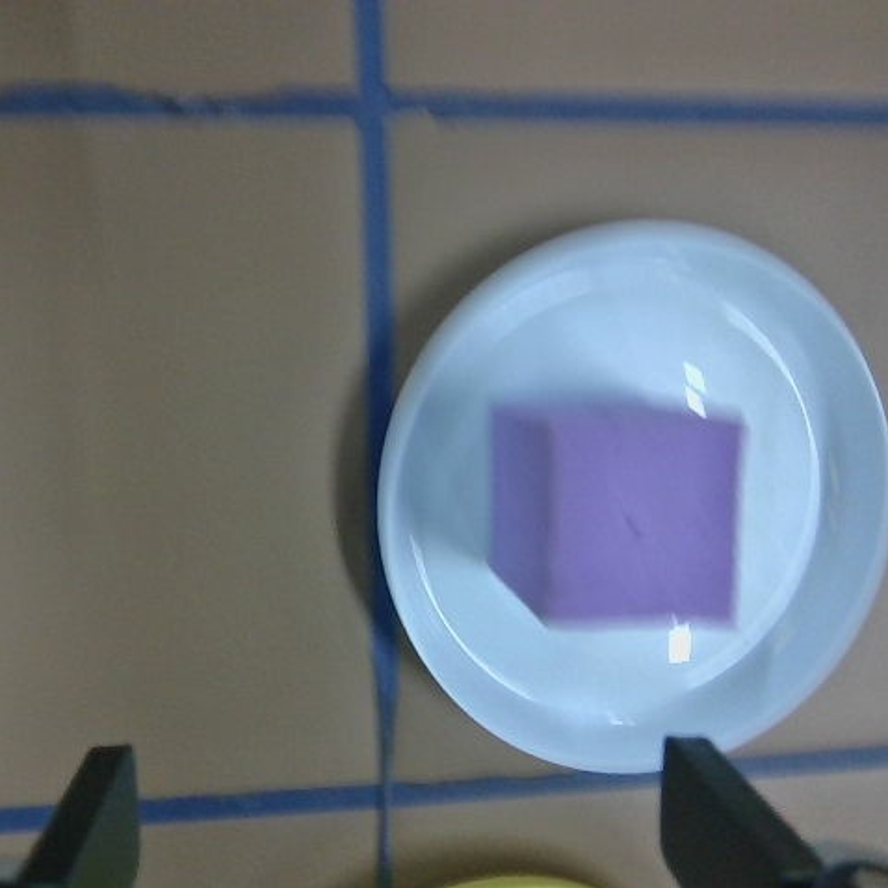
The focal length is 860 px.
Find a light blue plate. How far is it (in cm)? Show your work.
Pixel: (446, 613)
Endpoints: (385, 572), (884, 420)
Span in pixels = sqrt((884 - 385)^2 + (572 - 420)^2) = 522 px
Actual span: about 19.3 cm
Depth = focal length * actual span / span in pixels = 860 * 19.3 / 522 = 31.8 cm
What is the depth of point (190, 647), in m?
0.314
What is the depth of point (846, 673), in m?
0.344
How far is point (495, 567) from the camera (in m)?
0.308
